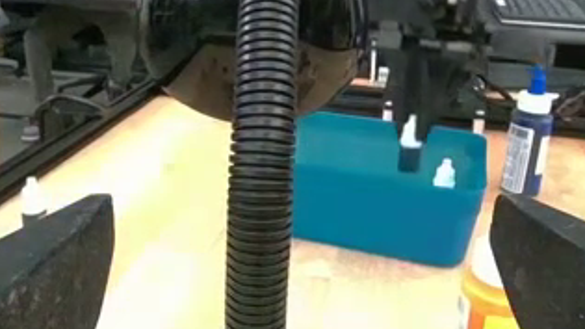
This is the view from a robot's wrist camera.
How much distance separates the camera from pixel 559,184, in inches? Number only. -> 23.6
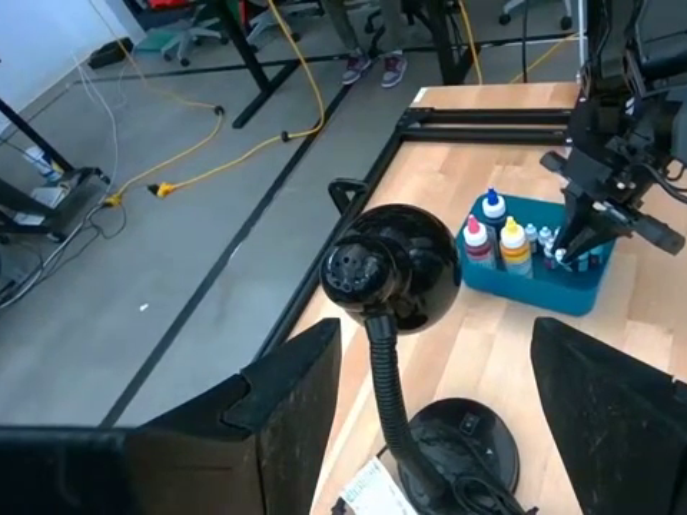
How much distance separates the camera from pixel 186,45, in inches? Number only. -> 164.3
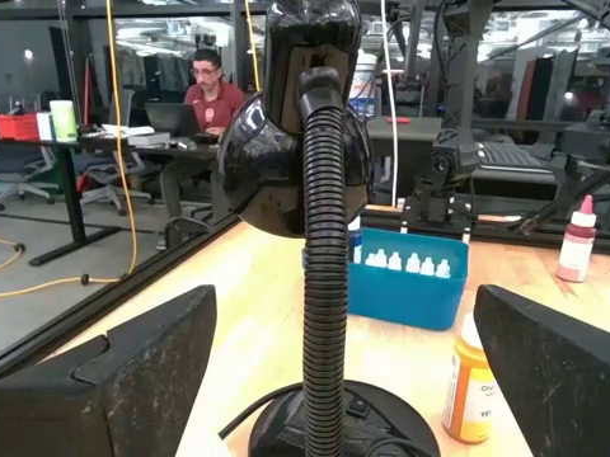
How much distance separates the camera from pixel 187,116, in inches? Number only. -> 88.0
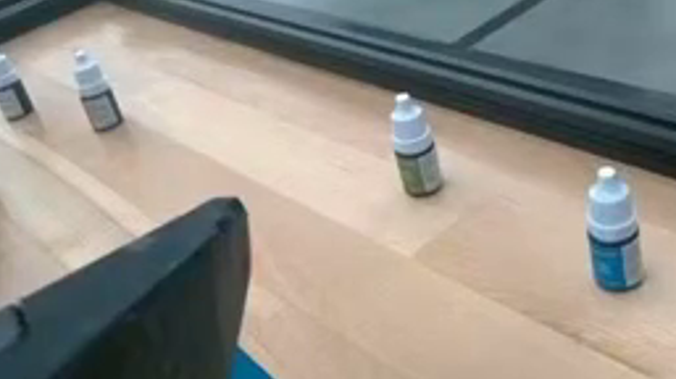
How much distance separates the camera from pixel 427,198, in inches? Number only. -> 15.3
